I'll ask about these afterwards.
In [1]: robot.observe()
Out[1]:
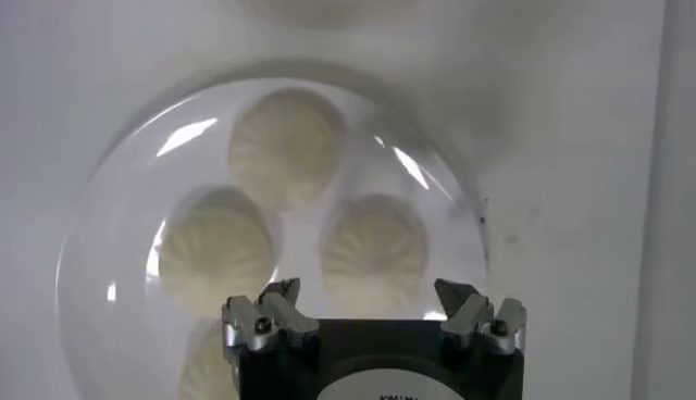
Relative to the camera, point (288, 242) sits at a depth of 0.276 m.
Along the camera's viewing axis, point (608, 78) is 0.297 m out.
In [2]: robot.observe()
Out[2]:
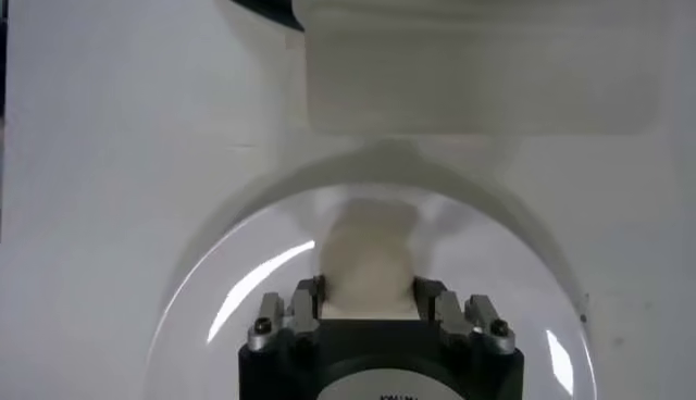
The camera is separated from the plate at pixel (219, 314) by 0.250 m.
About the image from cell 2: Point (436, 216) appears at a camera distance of 0.246 m.
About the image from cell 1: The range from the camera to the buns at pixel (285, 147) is 0.264 m.
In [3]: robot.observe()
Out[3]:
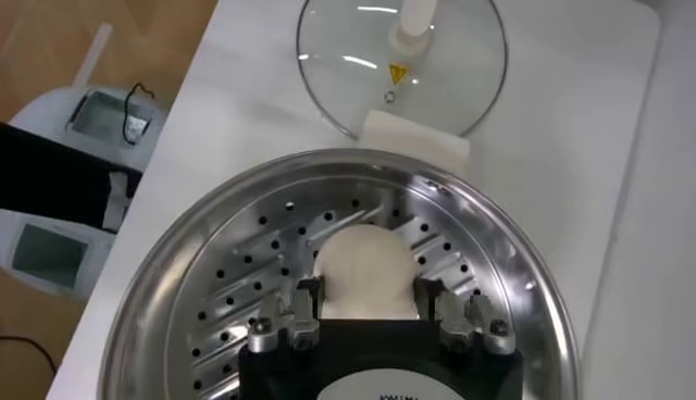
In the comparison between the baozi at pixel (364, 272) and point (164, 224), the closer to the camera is the baozi at pixel (364, 272).
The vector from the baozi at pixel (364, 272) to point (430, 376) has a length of 0.107 m.
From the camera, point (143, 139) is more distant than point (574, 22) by 0.454 m.
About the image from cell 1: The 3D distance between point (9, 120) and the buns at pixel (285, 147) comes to 0.207 m.
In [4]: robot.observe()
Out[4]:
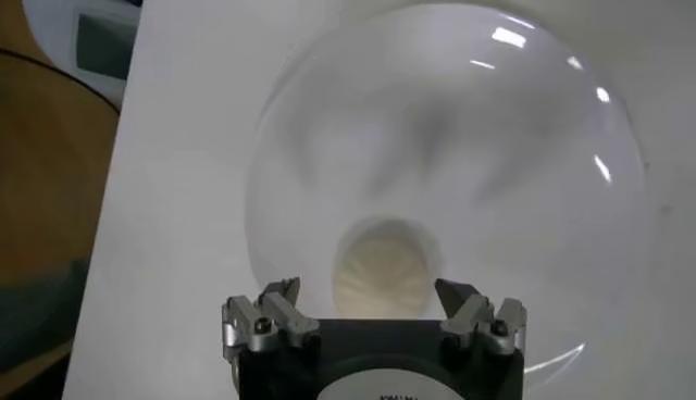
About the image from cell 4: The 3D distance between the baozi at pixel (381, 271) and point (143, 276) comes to 0.212 m.
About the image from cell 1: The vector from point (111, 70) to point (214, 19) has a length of 0.087 m.
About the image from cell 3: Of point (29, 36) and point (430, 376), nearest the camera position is point (430, 376).
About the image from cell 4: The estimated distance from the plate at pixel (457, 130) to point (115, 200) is 0.301 m.
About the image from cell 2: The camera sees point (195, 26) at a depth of 0.268 m.
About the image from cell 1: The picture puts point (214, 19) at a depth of 0.273 m.
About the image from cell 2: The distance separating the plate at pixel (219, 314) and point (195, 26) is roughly 0.215 m.
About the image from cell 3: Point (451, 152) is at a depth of 0.255 m.
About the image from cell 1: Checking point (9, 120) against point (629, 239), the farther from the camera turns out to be point (629, 239).
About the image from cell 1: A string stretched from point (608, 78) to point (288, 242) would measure 0.298 m.
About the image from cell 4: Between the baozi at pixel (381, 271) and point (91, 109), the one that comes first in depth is the baozi at pixel (381, 271).
